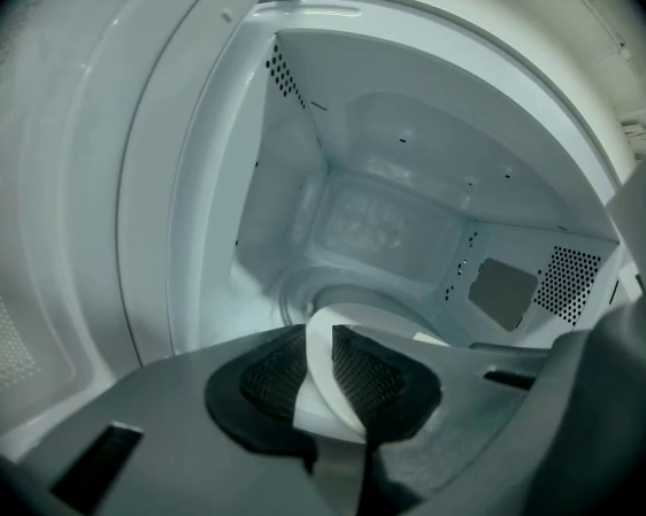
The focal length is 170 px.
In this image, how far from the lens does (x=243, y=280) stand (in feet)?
0.470

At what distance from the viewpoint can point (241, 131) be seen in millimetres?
60

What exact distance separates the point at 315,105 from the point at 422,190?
0.739 feet

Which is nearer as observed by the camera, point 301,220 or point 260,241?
point 260,241

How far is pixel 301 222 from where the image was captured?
0.923 feet

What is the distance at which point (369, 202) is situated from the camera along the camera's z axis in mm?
296

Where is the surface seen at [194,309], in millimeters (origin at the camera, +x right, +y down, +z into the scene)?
(-66, 28, 77)

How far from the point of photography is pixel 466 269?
0.823 ft

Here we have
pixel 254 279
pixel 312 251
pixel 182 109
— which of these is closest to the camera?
pixel 182 109

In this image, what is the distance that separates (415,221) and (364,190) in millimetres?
109

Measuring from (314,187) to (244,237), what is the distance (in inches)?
6.62

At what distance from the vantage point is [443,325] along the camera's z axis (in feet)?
0.752

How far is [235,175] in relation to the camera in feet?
0.229

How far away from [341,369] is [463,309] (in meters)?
0.243

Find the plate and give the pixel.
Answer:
[313,401]

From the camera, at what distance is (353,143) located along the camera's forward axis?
0.171 metres

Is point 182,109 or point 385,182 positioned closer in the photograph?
point 182,109

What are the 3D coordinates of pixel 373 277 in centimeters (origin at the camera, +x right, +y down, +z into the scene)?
(9.4, 3.8, 32.2)
